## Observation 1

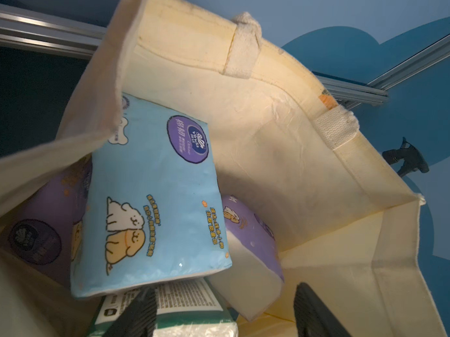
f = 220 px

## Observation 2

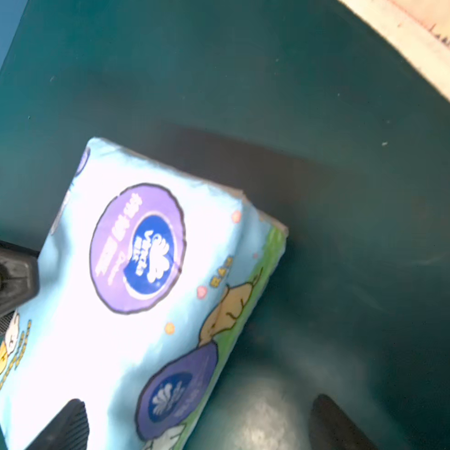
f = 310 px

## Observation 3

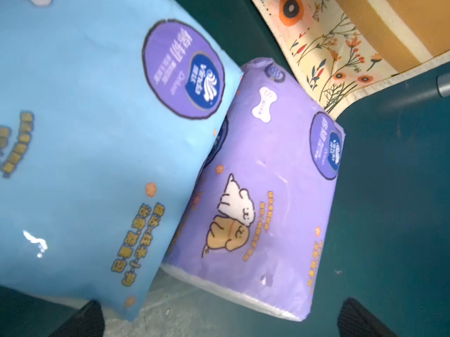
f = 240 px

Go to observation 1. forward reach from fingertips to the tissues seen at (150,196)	60 millimetres
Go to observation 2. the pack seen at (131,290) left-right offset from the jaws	21 millimetres left
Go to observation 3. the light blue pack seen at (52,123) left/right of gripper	Left
